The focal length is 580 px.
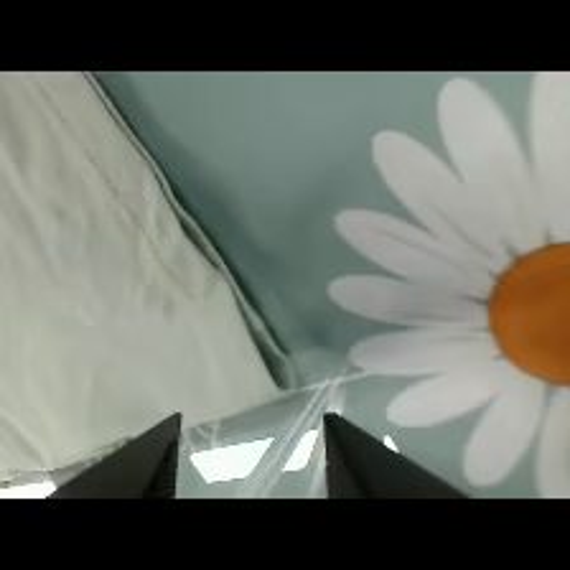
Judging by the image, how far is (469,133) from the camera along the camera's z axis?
5.41 inches

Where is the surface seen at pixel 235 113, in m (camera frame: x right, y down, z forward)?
(-0.003, -0.057, 0.164)

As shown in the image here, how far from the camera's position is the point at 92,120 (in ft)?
0.614

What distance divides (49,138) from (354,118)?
0.108 m

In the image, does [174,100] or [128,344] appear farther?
[128,344]

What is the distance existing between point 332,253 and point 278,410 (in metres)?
0.072

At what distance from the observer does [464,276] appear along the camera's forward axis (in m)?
0.155

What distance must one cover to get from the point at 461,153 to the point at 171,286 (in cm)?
10.7

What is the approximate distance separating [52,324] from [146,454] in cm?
11.7

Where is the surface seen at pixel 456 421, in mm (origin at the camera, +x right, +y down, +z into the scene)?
(65, 33, 182)

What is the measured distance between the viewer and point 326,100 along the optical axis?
151mm

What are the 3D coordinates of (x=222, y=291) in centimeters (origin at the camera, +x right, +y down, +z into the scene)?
(-0.8, -0.9, 19.7)

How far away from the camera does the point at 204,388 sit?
227 mm

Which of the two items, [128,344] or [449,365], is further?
[128,344]

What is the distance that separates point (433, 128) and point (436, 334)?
0.059 metres

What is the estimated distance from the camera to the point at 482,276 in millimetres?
153

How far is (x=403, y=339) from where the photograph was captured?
6.92 inches

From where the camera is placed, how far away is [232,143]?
170mm

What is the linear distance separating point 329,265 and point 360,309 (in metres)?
0.016

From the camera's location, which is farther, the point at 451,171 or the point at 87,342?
the point at 87,342

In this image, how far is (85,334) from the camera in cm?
24.6
